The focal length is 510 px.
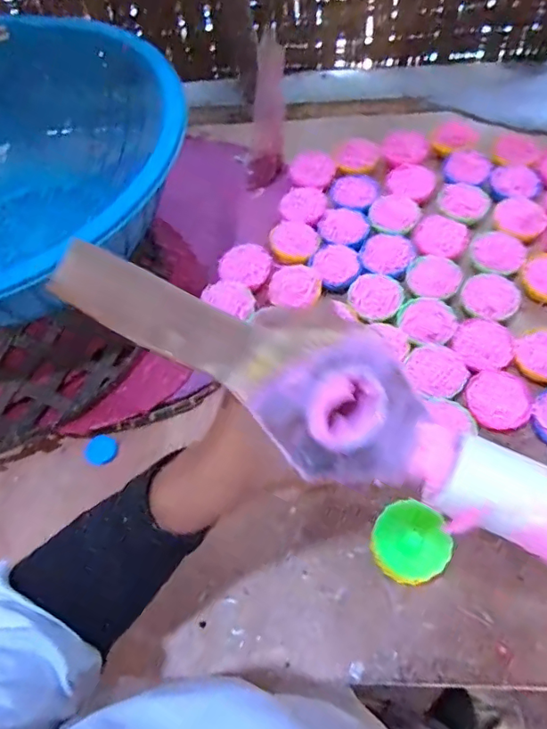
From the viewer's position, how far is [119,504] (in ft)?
1.122

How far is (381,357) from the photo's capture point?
9.42 inches

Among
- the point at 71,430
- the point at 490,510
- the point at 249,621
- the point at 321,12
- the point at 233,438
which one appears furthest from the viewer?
the point at 321,12

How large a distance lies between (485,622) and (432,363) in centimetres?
23.7

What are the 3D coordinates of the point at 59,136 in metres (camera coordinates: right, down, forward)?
(-0.285, -0.302, 0.674)

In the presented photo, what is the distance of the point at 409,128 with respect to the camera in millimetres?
704

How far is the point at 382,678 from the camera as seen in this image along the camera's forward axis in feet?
1.345

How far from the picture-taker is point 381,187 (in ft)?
2.141

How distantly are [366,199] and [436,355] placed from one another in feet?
0.781

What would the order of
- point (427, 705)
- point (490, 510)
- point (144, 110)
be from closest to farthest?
point (490, 510)
point (144, 110)
point (427, 705)

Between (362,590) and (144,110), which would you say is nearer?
(362,590)

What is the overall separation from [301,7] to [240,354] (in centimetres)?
80.6

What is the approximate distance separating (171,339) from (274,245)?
16.62 inches

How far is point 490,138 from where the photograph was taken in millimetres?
675

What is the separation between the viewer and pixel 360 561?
1.511ft

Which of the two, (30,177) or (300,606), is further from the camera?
(30,177)

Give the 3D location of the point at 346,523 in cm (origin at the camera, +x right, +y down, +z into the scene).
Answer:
(6.9, 15.0, 48.0)

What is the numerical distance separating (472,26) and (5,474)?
36.10 inches

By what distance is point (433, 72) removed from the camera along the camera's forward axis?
848mm

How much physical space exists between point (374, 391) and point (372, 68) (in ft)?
2.681

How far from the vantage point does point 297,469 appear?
9.25 inches

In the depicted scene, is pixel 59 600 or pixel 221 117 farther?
pixel 221 117

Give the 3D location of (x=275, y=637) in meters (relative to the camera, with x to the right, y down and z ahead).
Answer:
(0.002, 0.233, 0.433)
